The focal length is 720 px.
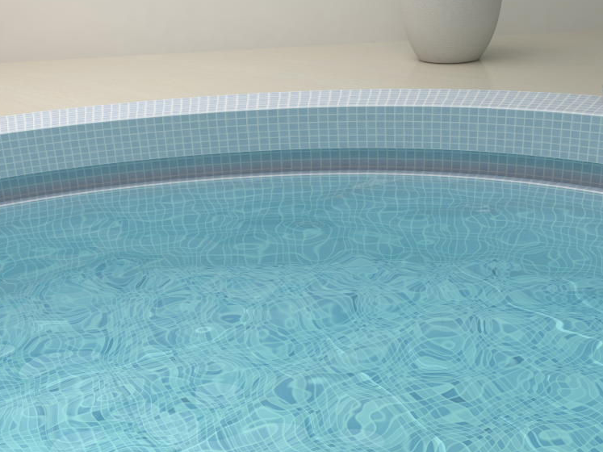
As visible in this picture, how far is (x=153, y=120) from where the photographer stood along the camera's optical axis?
327 cm

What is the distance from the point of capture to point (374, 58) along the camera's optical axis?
4873 mm

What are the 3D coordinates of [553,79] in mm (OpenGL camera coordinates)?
(1395, 813, -3969)

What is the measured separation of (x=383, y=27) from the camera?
5510 mm

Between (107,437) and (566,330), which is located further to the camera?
(566,330)

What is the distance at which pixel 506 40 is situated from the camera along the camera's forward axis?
532cm

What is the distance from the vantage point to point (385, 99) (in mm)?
3349

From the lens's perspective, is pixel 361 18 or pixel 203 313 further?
pixel 361 18

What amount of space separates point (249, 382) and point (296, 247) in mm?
852

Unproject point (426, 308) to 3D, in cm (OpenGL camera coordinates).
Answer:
(38, -25, -220)

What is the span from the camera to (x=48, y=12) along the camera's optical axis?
5.37 metres

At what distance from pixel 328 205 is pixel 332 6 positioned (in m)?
2.87

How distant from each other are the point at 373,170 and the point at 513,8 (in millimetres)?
2821

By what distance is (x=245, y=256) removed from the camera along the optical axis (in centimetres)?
261

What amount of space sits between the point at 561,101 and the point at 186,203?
1711mm

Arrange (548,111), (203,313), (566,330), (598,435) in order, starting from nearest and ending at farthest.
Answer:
(598,435) < (566,330) < (203,313) < (548,111)

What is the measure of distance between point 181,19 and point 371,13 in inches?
57.8

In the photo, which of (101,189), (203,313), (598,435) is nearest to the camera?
(598,435)

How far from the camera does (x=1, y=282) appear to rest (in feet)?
8.17

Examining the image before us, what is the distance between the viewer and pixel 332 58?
495 centimetres

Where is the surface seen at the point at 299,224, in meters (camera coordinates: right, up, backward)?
(-0.01, 0.01, -2.86)

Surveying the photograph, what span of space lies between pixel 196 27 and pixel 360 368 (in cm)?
413

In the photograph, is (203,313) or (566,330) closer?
(566,330)
